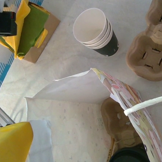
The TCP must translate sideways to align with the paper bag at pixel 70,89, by 1.9 inches to the left.
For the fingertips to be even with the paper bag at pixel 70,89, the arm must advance 4.6 inches.
